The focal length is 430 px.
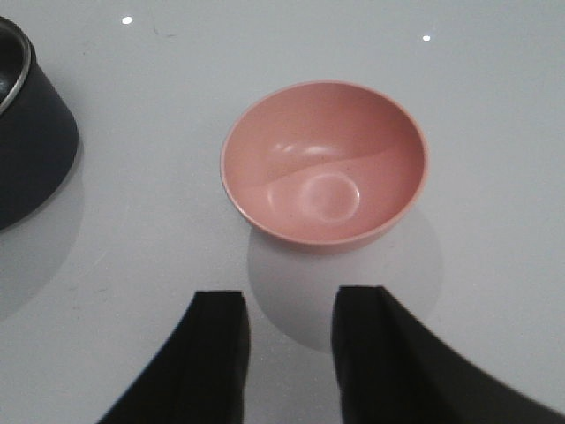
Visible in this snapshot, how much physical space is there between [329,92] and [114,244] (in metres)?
0.20

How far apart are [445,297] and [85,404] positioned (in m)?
0.23

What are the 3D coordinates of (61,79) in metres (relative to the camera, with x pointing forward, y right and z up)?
(0.438, -0.218, 0.123)

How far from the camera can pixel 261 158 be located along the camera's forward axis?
1.081 feet

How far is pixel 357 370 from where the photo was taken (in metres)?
0.09

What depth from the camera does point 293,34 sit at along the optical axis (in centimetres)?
44.3

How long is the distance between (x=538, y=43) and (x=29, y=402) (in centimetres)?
49.4

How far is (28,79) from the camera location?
1.006 feet

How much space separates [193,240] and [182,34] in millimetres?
251

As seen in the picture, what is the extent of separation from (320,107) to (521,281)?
7.13 inches

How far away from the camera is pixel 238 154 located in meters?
0.31

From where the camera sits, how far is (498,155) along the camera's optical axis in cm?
33.9

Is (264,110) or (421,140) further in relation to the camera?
(264,110)

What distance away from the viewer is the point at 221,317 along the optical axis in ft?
0.33

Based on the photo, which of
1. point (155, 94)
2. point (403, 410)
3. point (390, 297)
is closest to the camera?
point (403, 410)

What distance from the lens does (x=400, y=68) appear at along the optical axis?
1.319 feet

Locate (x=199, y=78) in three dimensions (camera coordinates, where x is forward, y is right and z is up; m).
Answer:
(0.421, -0.078, 0.119)

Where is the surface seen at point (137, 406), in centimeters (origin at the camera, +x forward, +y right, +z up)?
(7.4, -2.4, -3.5)

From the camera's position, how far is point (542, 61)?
1.278 feet

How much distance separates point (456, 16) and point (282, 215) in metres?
0.29

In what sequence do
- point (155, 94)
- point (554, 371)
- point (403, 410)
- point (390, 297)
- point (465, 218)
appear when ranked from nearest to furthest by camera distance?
1. point (403, 410)
2. point (390, 297)
3. point (554, 371)
4. point (465, 218)
5. point (155, 94)

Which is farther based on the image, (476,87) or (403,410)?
(476,87)

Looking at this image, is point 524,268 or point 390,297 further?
point 524,268
